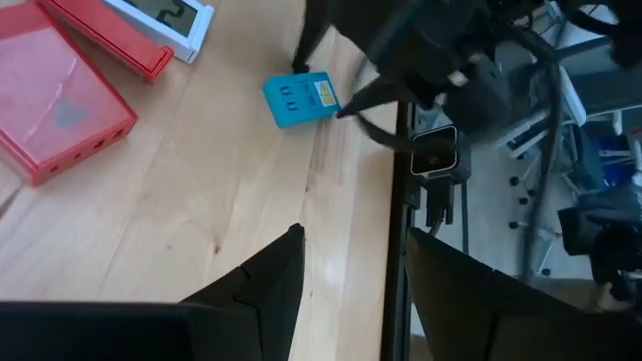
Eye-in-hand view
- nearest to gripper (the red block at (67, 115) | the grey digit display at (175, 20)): red block
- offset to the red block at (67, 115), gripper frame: left: 109 mm / up: 38 mm / forward: 29 mm
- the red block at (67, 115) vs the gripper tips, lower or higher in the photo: higher
